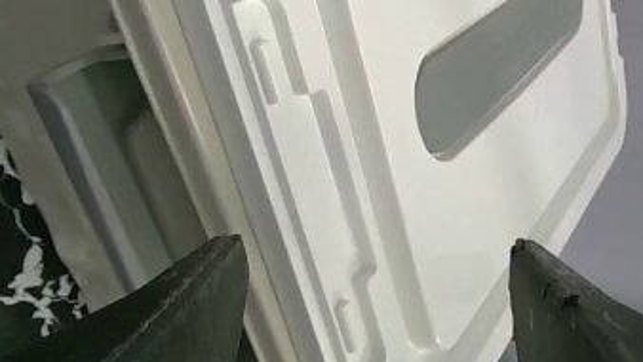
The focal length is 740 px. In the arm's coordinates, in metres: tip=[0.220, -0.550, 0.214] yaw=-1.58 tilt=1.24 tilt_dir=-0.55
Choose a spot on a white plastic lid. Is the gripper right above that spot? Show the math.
White plastic lid: at (377, 61)
Where the gripper would land: (147, 245)
Gap right in the image ≈ 0.050 m
Gap up in the image ≈ 0.052 m
Image right, in the arm's axes = (cos(yaw), sin(yaw)) = (cos(-1.58), sin(-1.58)) = (-0.009, -1.000)
Image up, in the arm's axes = (-sin(yaw), cos(yaw)) = (1.000, -0.009)
Move = gap right * image right + gap up * image up = 0.050 * (-0.009, -1.000) + 0.052 * (1.000, -0.009) = (0.052, -0.050) m
Target = tip + move = (0.220, -0.550) + (0.052, -0.050) = (0.272, -0.600) m
Length of the move = sqrt(0.052^2 + (-0.050)^2) = 0.072 m
Lined up (within 0.02 m)? 0.072 >= 0.02, so no
